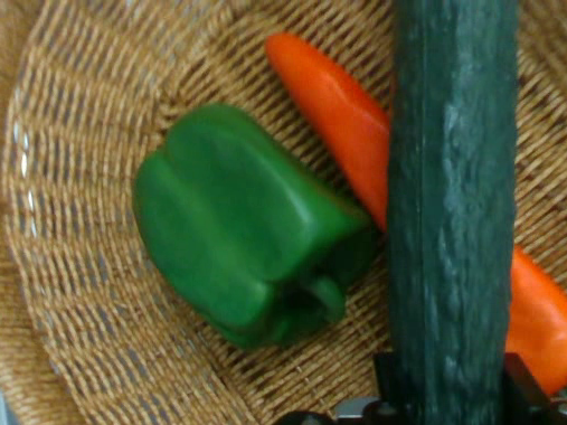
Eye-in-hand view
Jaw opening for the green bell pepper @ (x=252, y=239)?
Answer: 6.1 cm.
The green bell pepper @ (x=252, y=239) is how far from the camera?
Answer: 22.4 cm.
